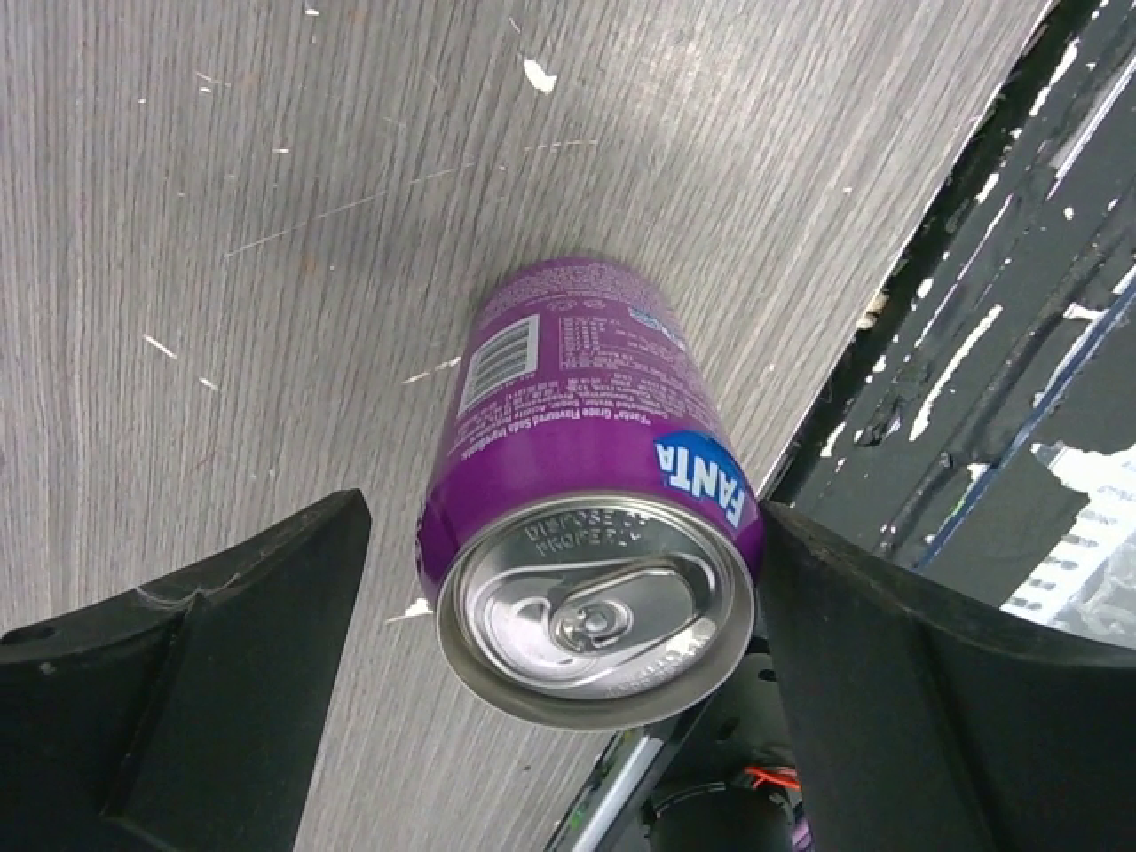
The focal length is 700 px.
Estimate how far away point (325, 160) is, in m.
0.19
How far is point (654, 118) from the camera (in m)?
0.18
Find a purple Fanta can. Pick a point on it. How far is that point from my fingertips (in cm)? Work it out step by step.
Where the fingertips would meet: at (557, 508), depth ≈ 14.9 cm
Purple Fanta can: at (586, 515), depth ≈ 10.7 cm
Forward = object depth - fingertip depth = 10.7 - 14.9 = -4.2 cm
Right of the fingertips ≈ 0.5 cm
Down from the fingertips ≈ -0.4 cm
Distance = sqrt(forward^2 + right^2 + down^2) = sqrt((-4.2)^2 + 0.5^2 + (-0.4)^2) = 4.2 cm
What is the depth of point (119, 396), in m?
0.22
